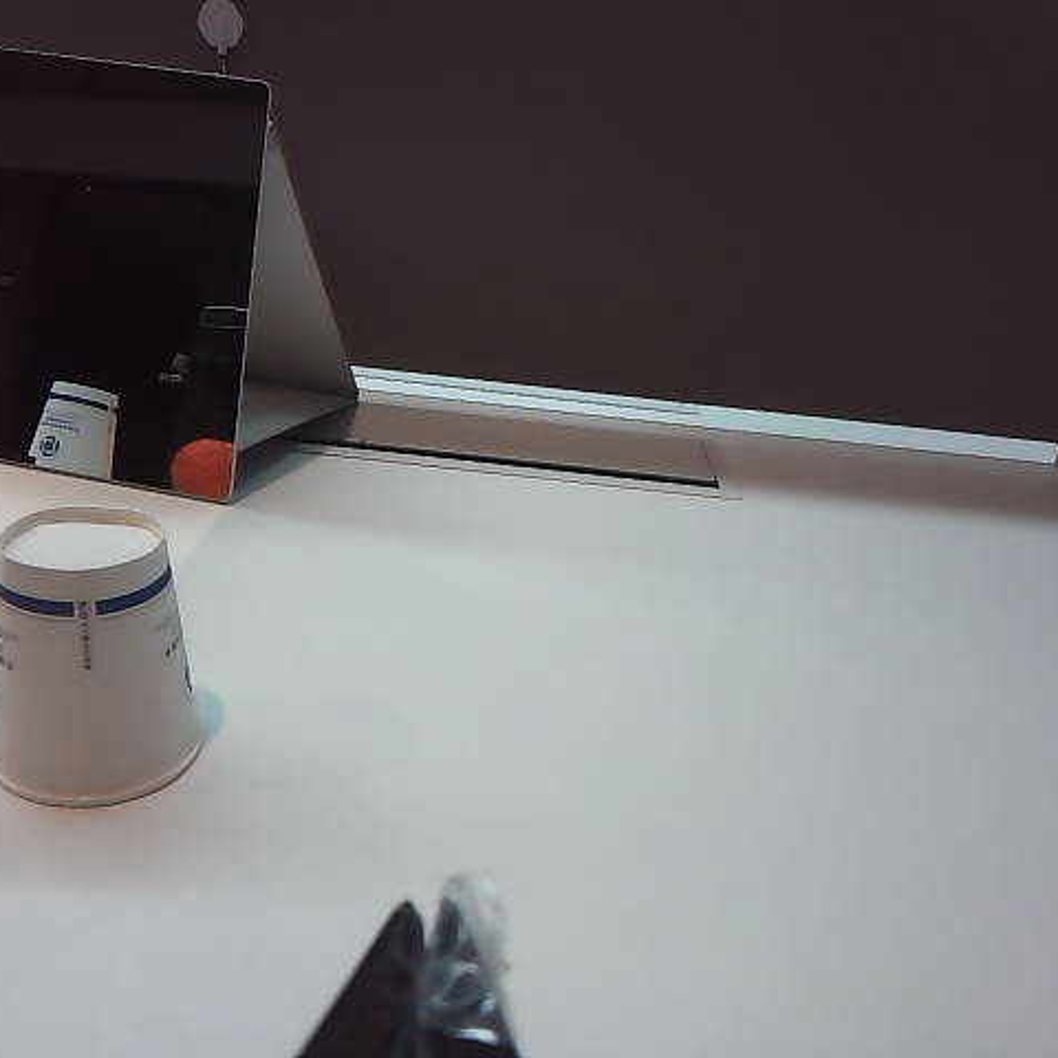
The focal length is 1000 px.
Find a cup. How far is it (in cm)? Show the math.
Pixel: (95, 704)
Edge pixels: (96, 510), (96, 803)
Size in pixels = 803 - 510 = 293 px
True size ≈ 10.2 cm
Distance from the camera = focal length · true size / size in pixels = 1000 · 10.2 / 293 = 34.8 cm
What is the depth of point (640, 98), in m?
0.705
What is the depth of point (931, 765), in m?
0.424
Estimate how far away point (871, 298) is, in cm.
76.6
